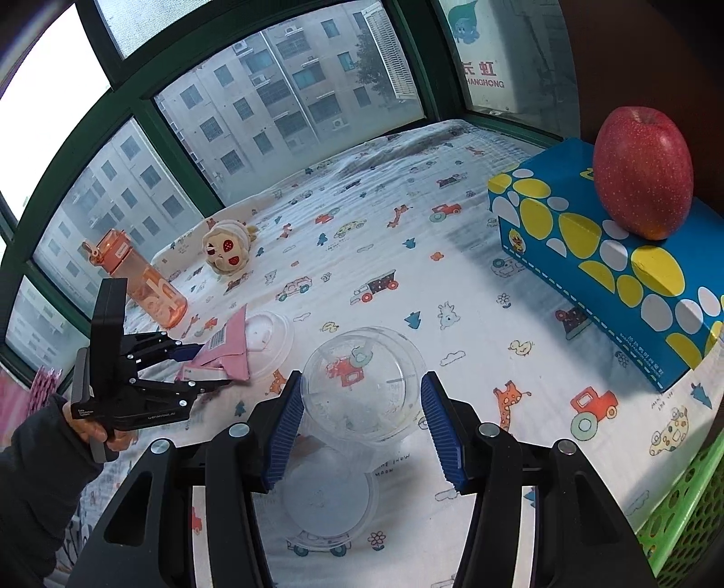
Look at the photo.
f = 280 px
depth offset point (282, 220) relative to point (516, 215)	31.3cm
depth offset point (416, 214) relative to point (246, 429)	28.1cm
depth offset point (586, 268) relative to point (435, 408)	4.9cm
d(point (282, 220), point (516, 215))	43.1cm
point (277, 272) depth value	39.4cm
